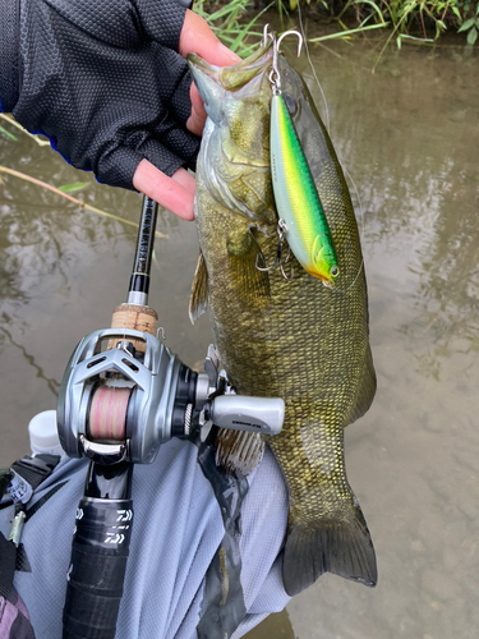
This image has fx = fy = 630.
What is the length of the fish at (284, 312) at its widest or tallest, whichever is longer?
A. 11.9 centimetres
B. 18.7 centimetres
C. 29.5 centimetres
D. 46.5 centimetres
Answer: C
real length of the baitcasting reel at (147, 400)?
A. 10.2 centimetres
B. 33.7 centimetres
C. 18.6 centimetres
Answer: A
how wide is the fish at (284, 312), more than 4 centimetres?
A. Yes
B. No
Answer: A
What is the true 3D distance from the fish at (284, 312) to the baitcasting reel at (147, 400)?
A. 32.6 centimetres
B. 10.4 centimetres
C. 5.8 centimetres
D. 18.4 centimetres
Answer: B
Is it the fish at (284, 312) or the baitcasting reel at (147, 400) that's farther from the camera?
A. the baitcasting reel
B. the fish
Answer: B
The length of the green and yellow lure is what?
A. 1.3 centimetres
B. 2.6 centimetres
C. 10.4 centimetres
D. 5.2 centimetres
Answer: C
How wide is the green and yellow lure, so I know how far to open the claw?
Answer: 2.0 centimetres
